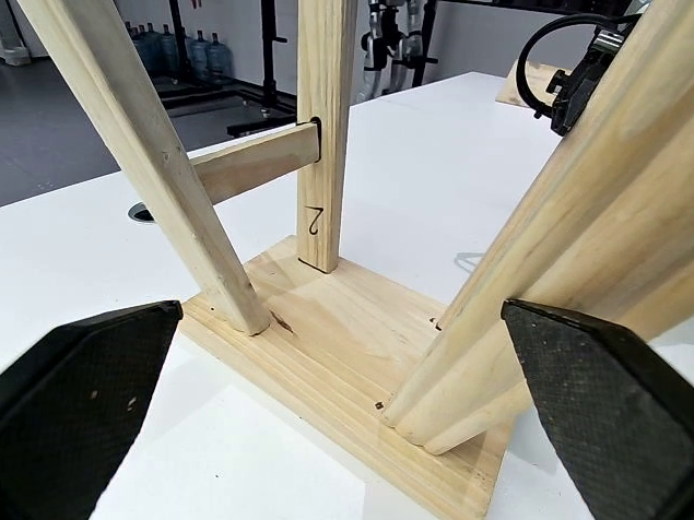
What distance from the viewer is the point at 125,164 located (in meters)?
0.158

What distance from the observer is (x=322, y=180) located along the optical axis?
25.8 cm

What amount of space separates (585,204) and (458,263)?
27.4 centimetres

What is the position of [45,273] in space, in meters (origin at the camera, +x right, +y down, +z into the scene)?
(-0.255, 0.012, 0.279)

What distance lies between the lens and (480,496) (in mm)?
160

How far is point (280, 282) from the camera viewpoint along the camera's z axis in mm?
286

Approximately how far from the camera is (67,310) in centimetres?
25.0

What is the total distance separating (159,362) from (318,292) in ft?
0.640

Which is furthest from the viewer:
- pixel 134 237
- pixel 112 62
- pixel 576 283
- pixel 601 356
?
pixel 134 237

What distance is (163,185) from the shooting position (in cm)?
15.5

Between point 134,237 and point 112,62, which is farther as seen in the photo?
point 134,237

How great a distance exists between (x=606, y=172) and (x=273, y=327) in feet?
0.698

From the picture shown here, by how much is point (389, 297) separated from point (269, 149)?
15.1 centimetres

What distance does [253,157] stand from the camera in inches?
7.87

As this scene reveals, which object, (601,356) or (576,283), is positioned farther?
(576,283)

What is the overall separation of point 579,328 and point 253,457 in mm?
179

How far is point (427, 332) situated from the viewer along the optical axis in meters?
0.255

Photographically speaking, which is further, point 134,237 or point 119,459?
point 134,237

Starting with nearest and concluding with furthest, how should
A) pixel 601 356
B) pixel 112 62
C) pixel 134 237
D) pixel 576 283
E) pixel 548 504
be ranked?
1. pixel 601 356
2. pixel 576 283
3. pixel 112 62
4. pixel 548 504
5. pixel 134 237

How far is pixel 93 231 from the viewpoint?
0.331 metres

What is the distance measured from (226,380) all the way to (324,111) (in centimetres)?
19.0

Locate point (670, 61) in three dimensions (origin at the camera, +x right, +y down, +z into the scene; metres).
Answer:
(0.062, -0.038, 0.065)

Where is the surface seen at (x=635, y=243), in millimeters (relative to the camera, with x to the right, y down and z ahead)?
(67, -4, 78)
